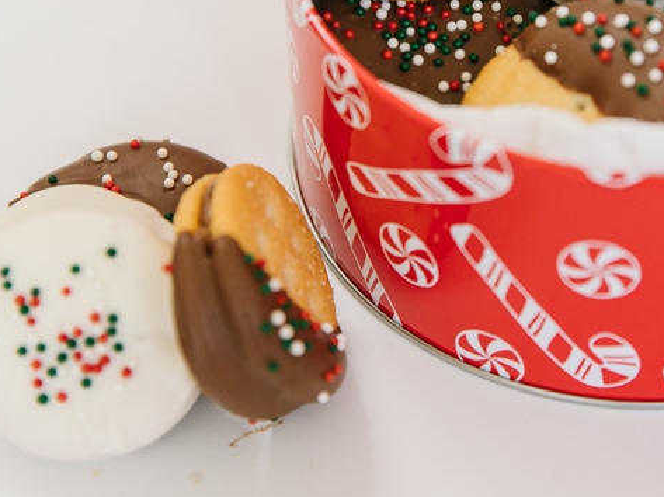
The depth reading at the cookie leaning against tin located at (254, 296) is 38 centimetres.
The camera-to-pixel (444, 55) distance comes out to 43 centimetres.
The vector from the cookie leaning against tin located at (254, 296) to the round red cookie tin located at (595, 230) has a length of 7 centimetres.
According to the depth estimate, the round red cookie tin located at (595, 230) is 38 centimetres from the camera.
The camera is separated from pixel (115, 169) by 44 centimetres.
